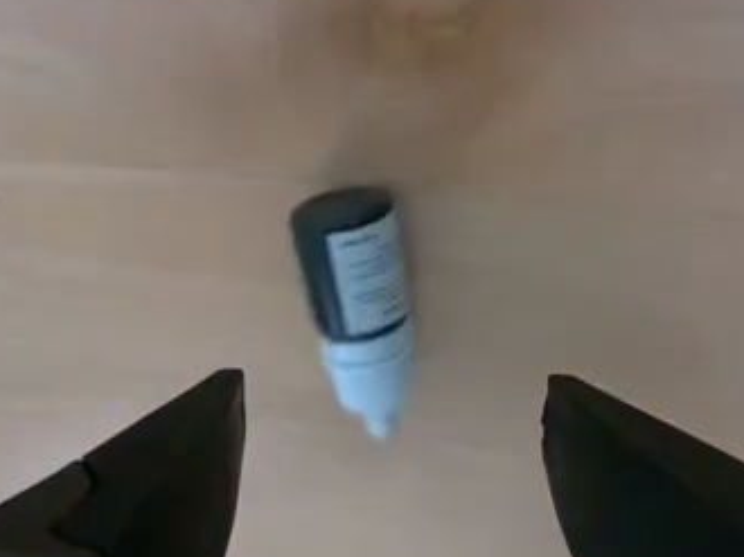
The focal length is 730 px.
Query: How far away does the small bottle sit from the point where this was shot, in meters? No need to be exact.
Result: About 0.13 meters.
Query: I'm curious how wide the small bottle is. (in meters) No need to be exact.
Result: Probably around 0.02 meters.
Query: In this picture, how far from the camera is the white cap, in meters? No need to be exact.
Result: Somewhere near 0.14 meters.
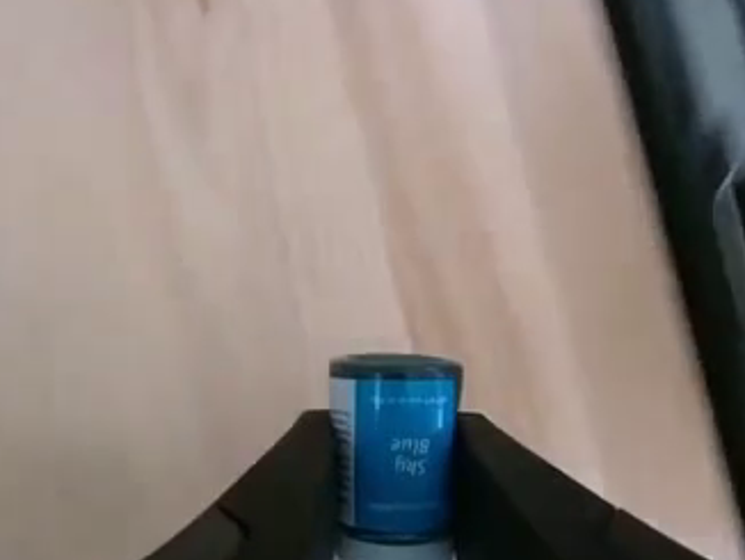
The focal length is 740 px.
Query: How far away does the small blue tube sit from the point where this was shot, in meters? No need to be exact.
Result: About 0.09 meters.
